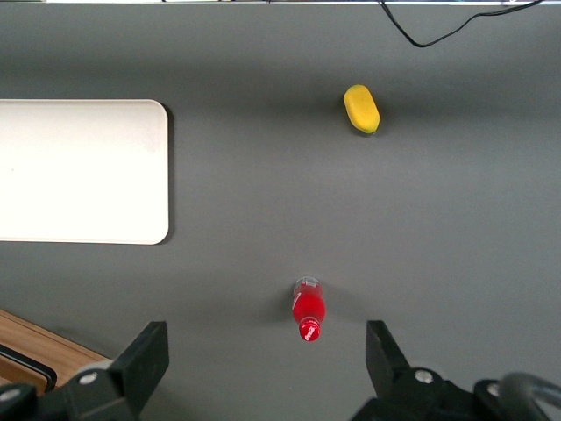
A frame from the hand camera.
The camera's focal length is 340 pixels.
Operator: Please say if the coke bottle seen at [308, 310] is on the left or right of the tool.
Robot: right
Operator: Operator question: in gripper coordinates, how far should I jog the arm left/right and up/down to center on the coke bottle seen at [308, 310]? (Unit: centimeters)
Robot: right by 4.2 centimeters and down by 13.5 centimeters
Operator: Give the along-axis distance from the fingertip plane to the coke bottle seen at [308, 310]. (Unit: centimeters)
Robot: about 32.7 centimeters
